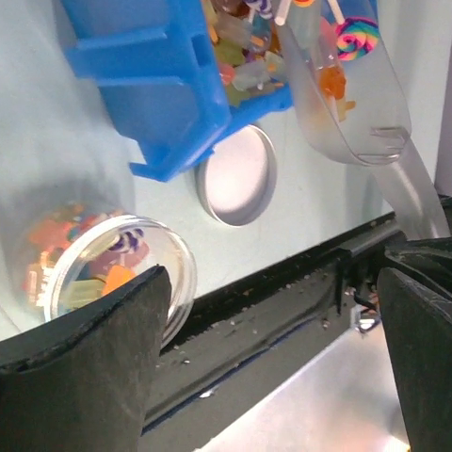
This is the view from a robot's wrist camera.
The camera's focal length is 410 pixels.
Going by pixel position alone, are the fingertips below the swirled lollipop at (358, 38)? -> Yes.
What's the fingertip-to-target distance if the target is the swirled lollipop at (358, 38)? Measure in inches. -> 5 inches.
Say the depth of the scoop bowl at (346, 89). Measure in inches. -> 8 inches.
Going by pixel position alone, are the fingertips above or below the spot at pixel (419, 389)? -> Above.
